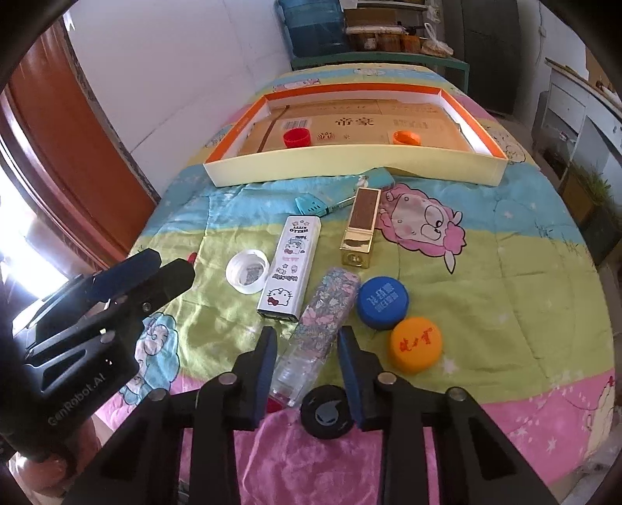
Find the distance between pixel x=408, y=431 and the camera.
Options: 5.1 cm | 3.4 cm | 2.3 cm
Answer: 5.1 cm
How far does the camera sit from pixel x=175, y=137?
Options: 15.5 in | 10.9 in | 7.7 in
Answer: 10.9 in
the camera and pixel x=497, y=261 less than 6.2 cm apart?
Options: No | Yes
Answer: No
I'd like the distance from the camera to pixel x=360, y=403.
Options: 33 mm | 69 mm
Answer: 69 mm
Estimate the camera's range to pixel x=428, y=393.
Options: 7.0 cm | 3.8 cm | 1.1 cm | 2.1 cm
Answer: 7.0 cm
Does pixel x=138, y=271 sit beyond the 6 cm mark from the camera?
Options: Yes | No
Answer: Yes
